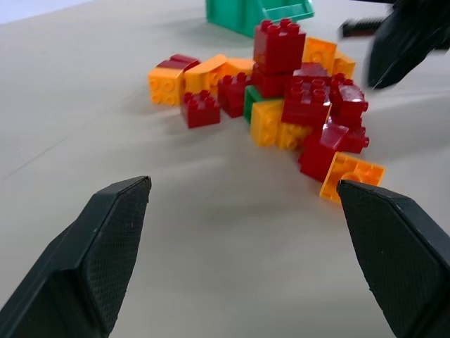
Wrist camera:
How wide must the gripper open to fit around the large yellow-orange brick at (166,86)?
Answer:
36mm
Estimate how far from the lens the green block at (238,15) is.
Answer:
467mm
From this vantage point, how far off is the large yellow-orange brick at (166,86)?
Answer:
286mm
